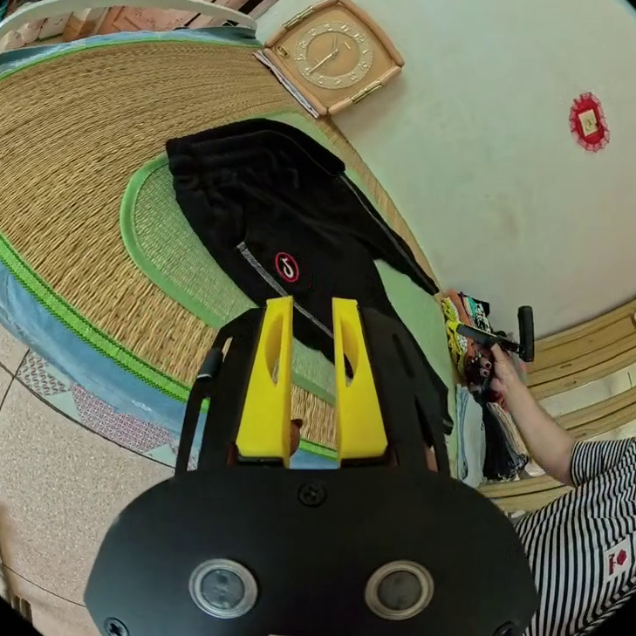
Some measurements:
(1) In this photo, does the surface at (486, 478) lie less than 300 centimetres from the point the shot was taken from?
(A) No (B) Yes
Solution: B
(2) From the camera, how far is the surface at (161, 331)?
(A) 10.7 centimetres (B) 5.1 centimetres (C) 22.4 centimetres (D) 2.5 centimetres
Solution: C
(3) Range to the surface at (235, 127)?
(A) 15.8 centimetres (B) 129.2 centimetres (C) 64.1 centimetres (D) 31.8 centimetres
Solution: D
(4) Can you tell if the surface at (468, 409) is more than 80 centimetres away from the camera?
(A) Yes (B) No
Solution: A
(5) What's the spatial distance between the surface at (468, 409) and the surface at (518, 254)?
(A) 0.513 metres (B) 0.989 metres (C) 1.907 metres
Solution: B
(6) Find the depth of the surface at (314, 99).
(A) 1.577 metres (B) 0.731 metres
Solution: B
